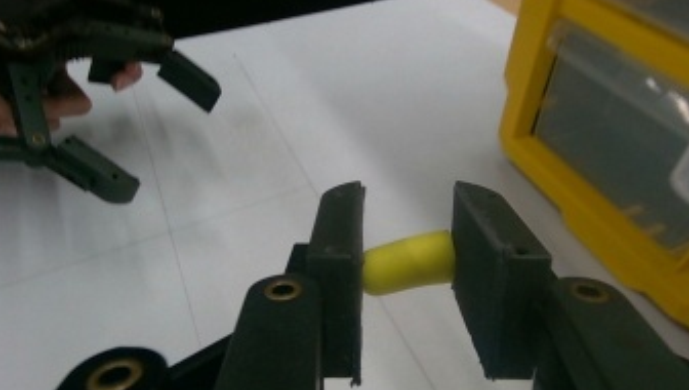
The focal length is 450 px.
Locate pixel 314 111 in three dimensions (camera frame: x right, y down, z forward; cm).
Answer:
(-2.3, -6.7, 36.0)

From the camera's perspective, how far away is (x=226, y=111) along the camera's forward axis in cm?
36.2

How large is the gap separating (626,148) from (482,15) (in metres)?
0.303

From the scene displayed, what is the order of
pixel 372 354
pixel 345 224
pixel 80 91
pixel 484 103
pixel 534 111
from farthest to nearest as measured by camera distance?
pixel 484 103 → pixel 80 91 → pixel 534 111 → pixel 372 354 → pixel 345 224

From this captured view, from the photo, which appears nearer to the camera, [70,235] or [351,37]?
[70,235]

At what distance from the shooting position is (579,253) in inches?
9.90

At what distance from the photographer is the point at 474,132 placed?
0.335 meters

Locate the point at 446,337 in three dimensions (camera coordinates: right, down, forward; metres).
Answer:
(0.051, 0.072, 0.220)

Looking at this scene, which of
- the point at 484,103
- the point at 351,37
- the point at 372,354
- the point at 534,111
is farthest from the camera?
the point at 351,37

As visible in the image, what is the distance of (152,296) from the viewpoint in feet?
0.804

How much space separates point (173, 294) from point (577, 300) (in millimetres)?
223

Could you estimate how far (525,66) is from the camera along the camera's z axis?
0.257m

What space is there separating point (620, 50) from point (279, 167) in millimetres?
213

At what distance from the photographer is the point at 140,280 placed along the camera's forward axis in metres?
0.253

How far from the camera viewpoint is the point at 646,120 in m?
0.208

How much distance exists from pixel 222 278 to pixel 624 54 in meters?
0.235

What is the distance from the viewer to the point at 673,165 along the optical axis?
0.202 metres

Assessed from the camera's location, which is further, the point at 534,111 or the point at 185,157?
the point at 185,157

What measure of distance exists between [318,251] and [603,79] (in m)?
0.202

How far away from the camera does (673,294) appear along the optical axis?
0.205m

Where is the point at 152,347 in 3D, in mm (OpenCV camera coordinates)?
(-96, 77, 227)

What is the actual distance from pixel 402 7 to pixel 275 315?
488mm

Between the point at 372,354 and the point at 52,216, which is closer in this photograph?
the point at 372,354
